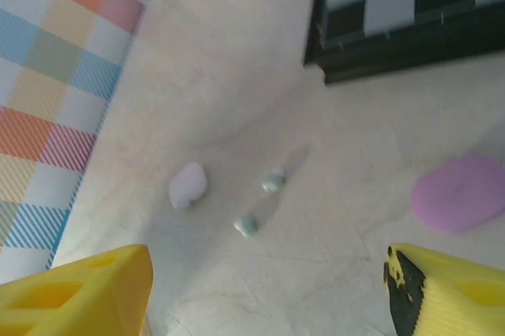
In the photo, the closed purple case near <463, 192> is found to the right of the gripper.
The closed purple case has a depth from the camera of 0.20 metres.
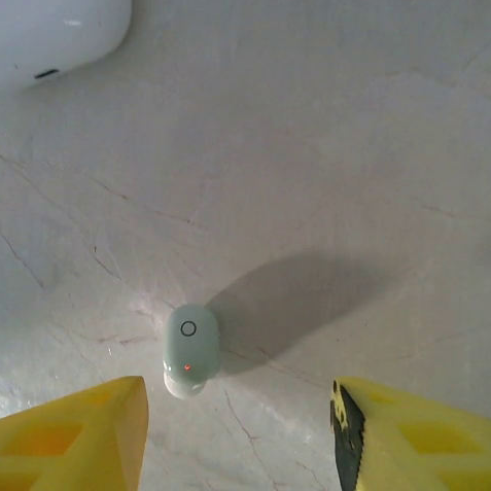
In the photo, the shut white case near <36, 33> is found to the left of the gripper.
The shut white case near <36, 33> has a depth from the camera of 0.11 metres.
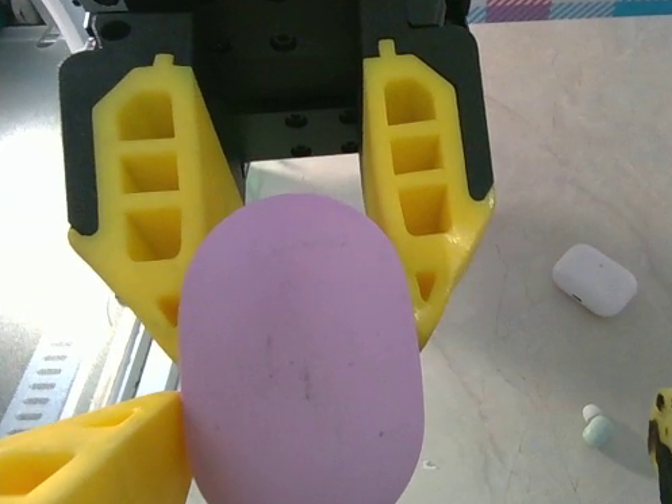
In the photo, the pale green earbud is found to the right of the gripper.
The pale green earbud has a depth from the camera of 0.34 metres.
